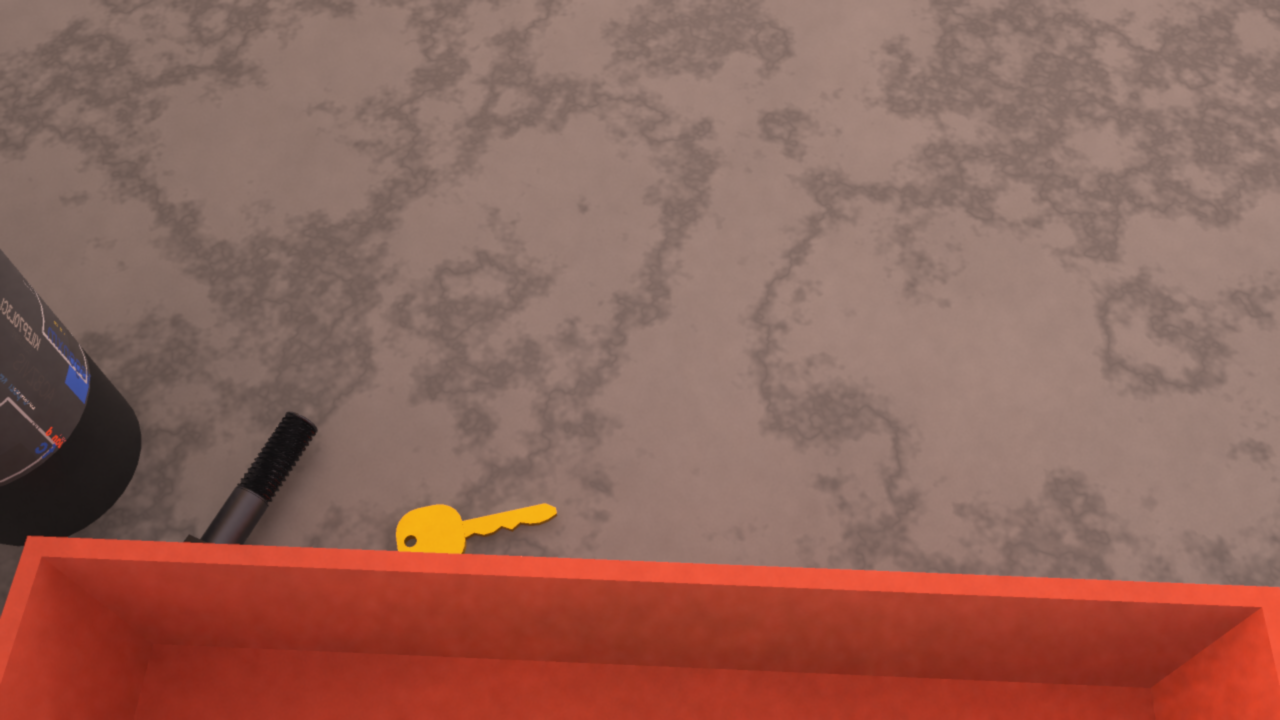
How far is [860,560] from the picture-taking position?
14.10 inches

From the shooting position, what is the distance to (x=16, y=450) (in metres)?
0.324

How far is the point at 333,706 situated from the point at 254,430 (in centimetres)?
9.8

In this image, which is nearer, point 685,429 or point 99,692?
point 99,692

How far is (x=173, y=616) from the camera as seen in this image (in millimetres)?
321

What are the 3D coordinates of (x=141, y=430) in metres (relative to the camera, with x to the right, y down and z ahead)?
(-0.164, 0.023, 0.385)

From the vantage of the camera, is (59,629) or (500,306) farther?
(500,306)

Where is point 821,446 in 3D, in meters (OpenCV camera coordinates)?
(0.059, 0.028, 0.378)

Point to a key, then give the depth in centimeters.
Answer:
(455, 532), 36.1 centimeters

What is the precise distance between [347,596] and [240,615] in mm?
39

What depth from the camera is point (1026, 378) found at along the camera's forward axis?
1.277 feet

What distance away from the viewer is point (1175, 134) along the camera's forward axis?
1.447 ft

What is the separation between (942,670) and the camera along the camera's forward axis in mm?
329

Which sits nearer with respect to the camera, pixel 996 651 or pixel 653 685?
pixel 996 651

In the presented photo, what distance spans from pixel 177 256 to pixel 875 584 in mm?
279

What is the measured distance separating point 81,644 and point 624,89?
0.898ft

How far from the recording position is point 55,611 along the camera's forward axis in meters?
0.290

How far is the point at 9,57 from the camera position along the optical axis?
47.1 centimetres
